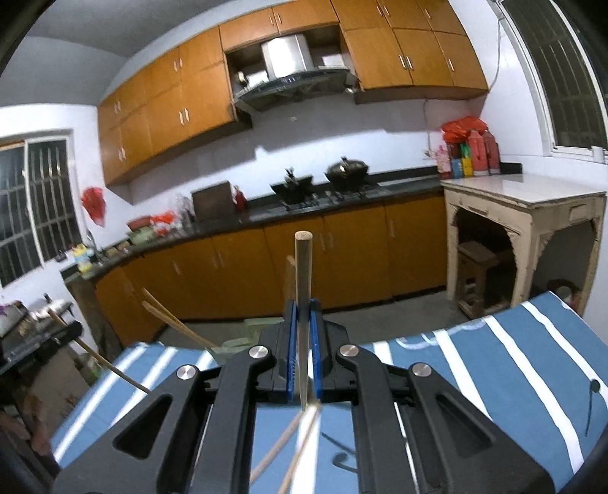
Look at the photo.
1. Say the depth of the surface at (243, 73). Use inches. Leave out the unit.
64.8
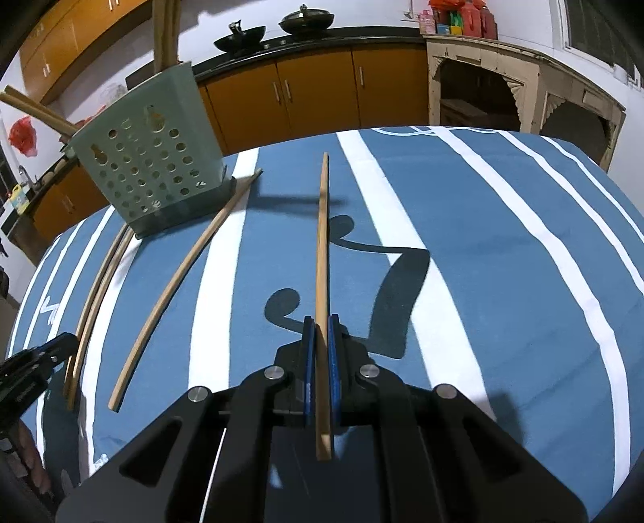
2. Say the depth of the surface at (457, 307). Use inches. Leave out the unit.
5.1
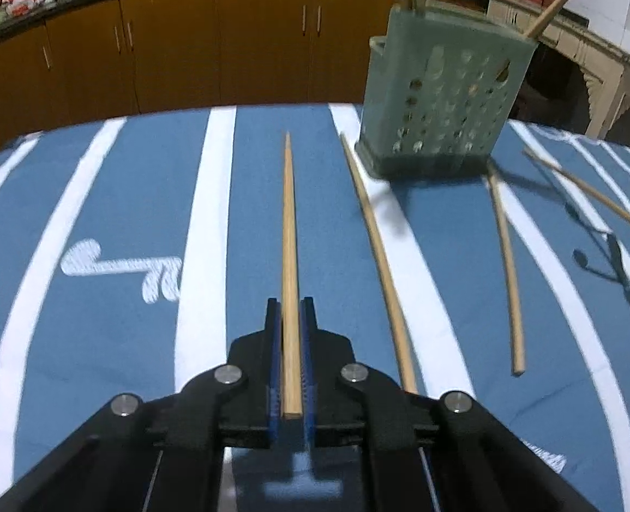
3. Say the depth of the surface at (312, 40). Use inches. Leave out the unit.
45.8
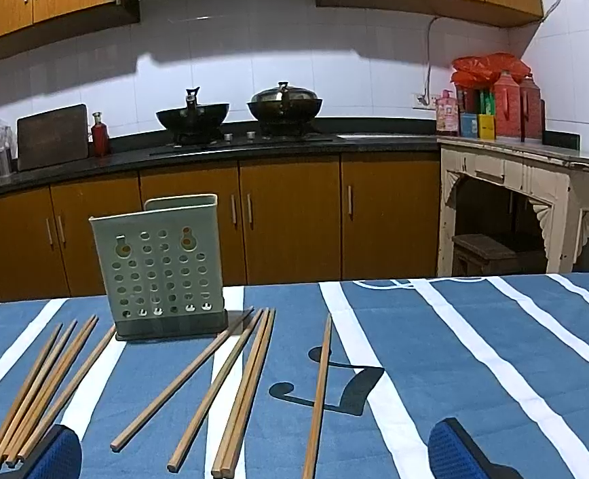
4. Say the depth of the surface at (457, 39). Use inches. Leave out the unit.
81.0
